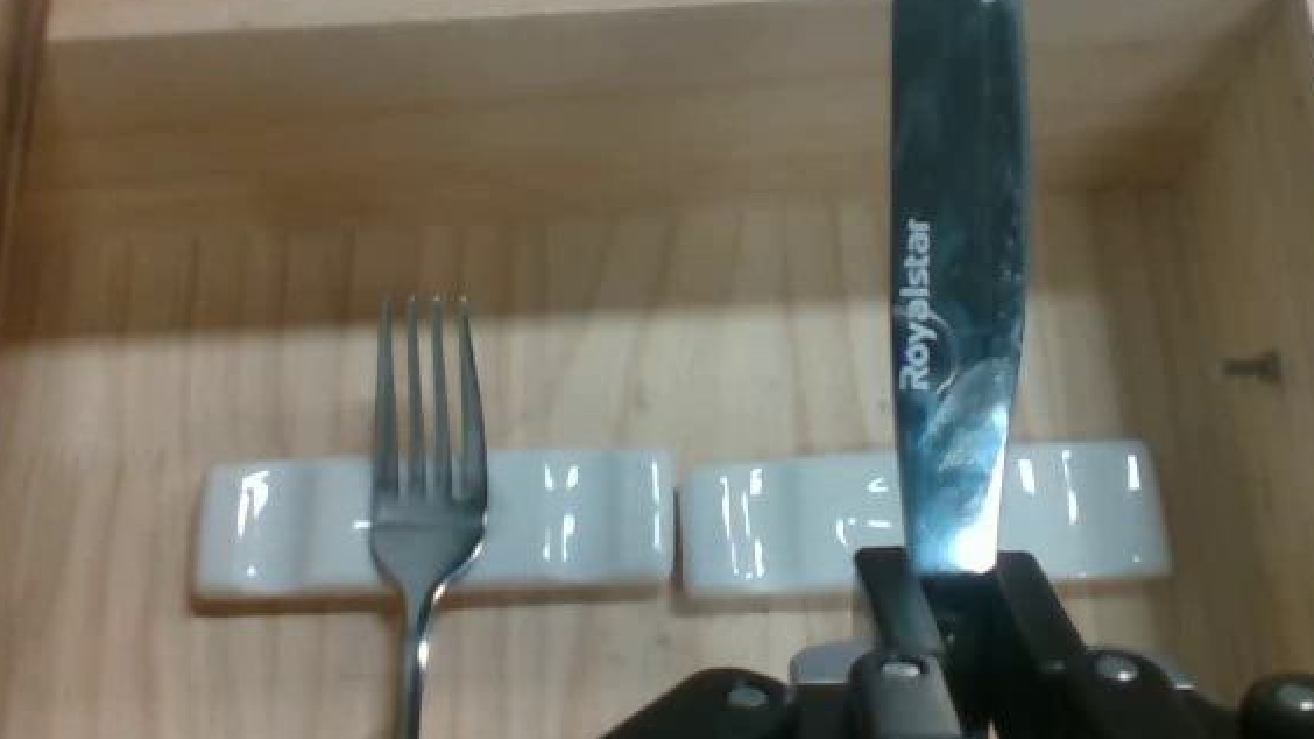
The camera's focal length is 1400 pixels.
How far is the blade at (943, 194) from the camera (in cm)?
17.6
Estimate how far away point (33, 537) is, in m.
0.358
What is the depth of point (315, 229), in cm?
38.5
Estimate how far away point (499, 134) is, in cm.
34.4
